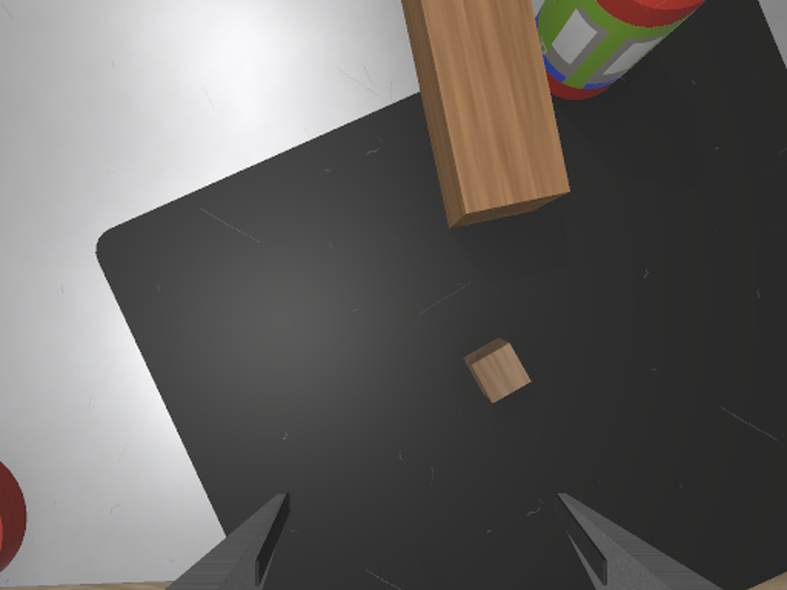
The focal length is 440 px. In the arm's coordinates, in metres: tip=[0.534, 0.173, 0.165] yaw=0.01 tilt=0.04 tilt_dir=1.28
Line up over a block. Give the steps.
Block: at (497, 369)
Spot straight below the gripper: (403, 394)
Error right in the picture ≈ 0.052 m
Error up in the picture ≈ 0.020 m
Picture right, in the arm's axes = (cos(yaw), sin(yaw)) = (cos(0.01), sin(0.01)) = (1.000, 0.010)
Picture up, in the arm's axes = (-sin(yaw), cos(yaw)) = (-0.010, 1.000)
Move = error right · picture right + error up · picture up = 0.052 · (1.000, 0.010) + 0.020 · (-0.010, 1.000) = (0.052, 0.021) m
New position = tip + move = (0.534, 0.173) + (0.052, 0.021) = (0.586, 0.194) m
Distance to move = √(0.052² + 0.021²) = 0.056 m
Lined up to begin with (within 0.02 m)? 0.056 ≥ 0.02, so no
